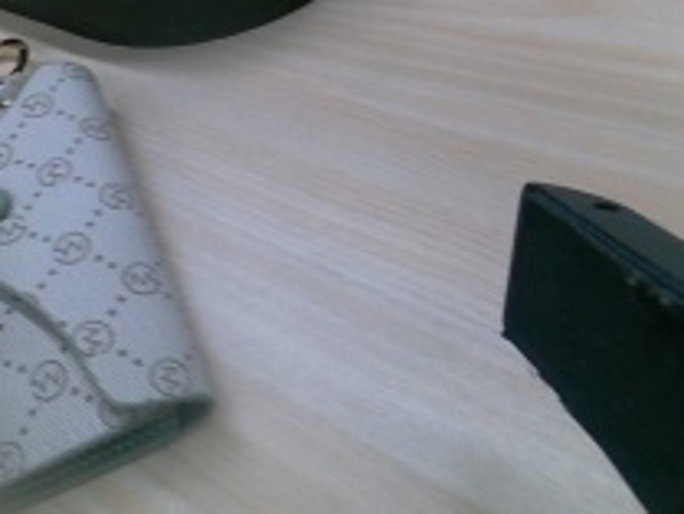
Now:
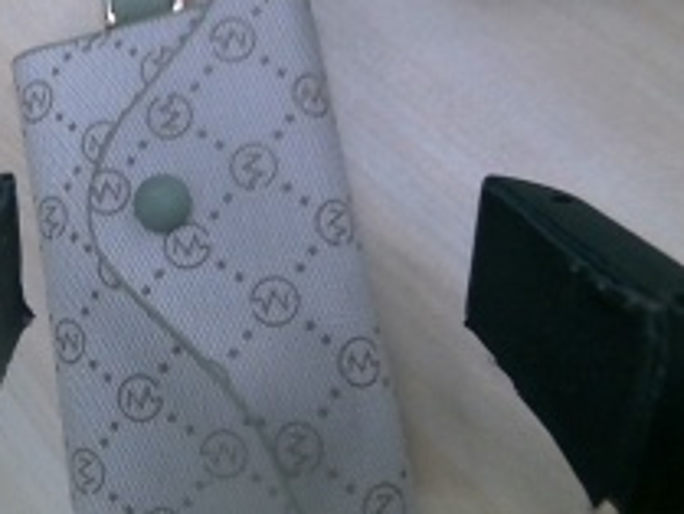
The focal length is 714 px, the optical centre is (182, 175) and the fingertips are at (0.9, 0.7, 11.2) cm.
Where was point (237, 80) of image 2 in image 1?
[41, 126]
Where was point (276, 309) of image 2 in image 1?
[73, 252]
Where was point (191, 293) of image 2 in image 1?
[11, 256]
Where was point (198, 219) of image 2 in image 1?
[16, 211]
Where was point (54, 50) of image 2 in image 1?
out of view
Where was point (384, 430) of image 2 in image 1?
[166, 323]
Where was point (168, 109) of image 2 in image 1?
out of view
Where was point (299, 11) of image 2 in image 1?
[87, 87]
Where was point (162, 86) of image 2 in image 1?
out of view
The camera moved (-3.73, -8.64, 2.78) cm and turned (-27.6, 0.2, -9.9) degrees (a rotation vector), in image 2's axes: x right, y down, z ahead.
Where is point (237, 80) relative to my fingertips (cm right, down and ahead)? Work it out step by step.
In image 1: (41, 126)
Lens distortion: small
With the camera's turn undone = (41, 126) rotated by (27.6, -0.2, 9.9) degrees = (59, -292)
Disparity in y = -292 - 80 = -372 px
Pixels from centre = -292 - 175 = -467 px
Depth = (focal length × move down - pixels from centre × move ahead) / disparity = (714 × (-8.64) - (-467) × 2.78) / (-372) = (-6168.96 - (-1298.26)) / (-372) = -4870.7 / (-372) = 13.1 cm
Right of the camera = (x - centre x) × depth / focal length = (237 - 182) × 13.1 / 714 = 1.0 cm
Down from the camera = (y - centre y) × depth / focal length = (80 - 175) × 13.1 / 714 = -1.7 cm
From the fingertips = (right, down, depth) - fingertips = (1.0, -1.7, 13.1) - (0.9, 0.7, 11.2) = (0.1, -2.4, 1.9) cm
Would closing now pinch that exact spot? no
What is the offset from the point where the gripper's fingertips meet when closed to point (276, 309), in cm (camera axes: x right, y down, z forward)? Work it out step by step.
In image 1: (73, 252)
Lens distortion: small
With the camera's turn undone = (73, 252) rotated by (27.6, -0.2, 9.9) degrees = (81, -126)
Disparity in y = -126 - 309 = -435 px
Pixels from centre = -126 - 175 = -301 px
Depth = (focal length × move down - pixels from centre × move ahead) / disparity = (714 × (-8.64) - (-301) × 2.78) / (-435) = (-6168.96 - (-836.78)) / (-435) = -5332.18 / (-435) = 12.3 cm
Right of the camera = (x - centre x) × depth / focal length = (276 - 182) × 12.3 / 714 = 1.6 cm
Down from the camera = (y - centre y) × depth / focal length = (309 - 175) × 12.3 / 714 = 2.3 cm
From the fingertips = (right, down, depth) - fingertips = (1.6, 2.3, 12.3) - (0.9, 0.7, 11.2) = (0.7, 1.6, 1.1) cm
Would closing now pinch that exact spot? no
